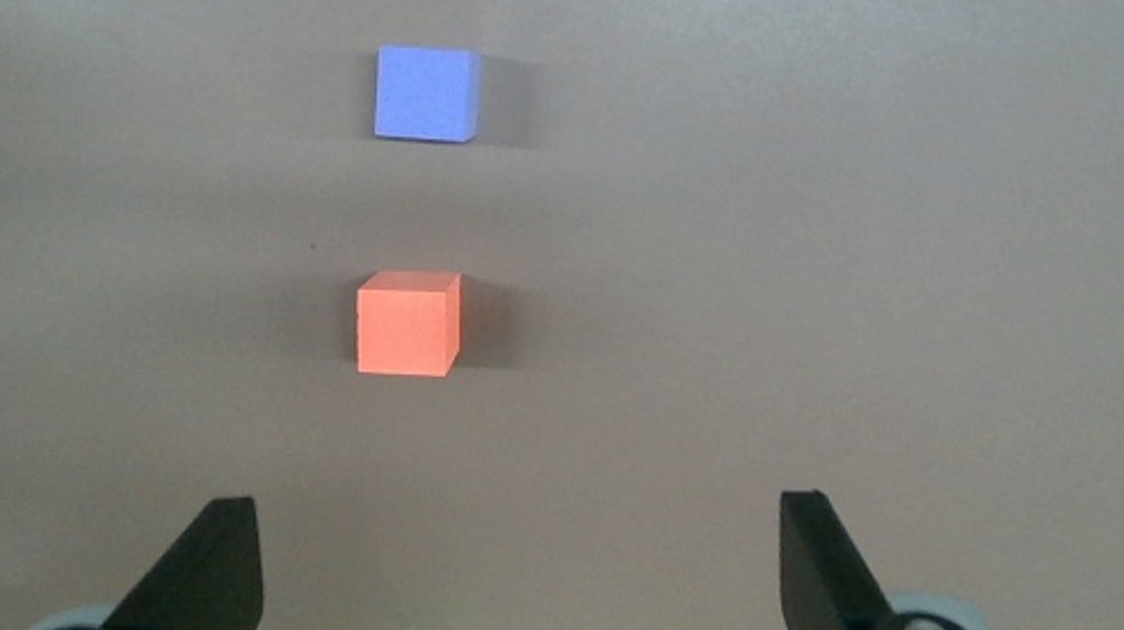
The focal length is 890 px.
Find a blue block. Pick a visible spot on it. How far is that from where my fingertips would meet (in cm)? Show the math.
Where the fingertips would meet: at (521, 510), depth ≈ 16.4 cm
Blue block: at (423, 83), depth ≈ 59.1 cm
Forward = object depth - fingertip depth = 59.1 - 16.4 = 42.7 cm
Right of the fingertips ≈ -9.3 cm
Down from the fingertips ≈ -13.0 cm
Straight-line distance = sqrt(forward^2 + right^2 + down^2) = sqrt(42.7^2 + (-9.3)^2 + (-13.0)^2) = 45.6 cm
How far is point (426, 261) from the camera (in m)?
0.668
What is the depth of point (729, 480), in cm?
68.3
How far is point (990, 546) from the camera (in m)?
0.682
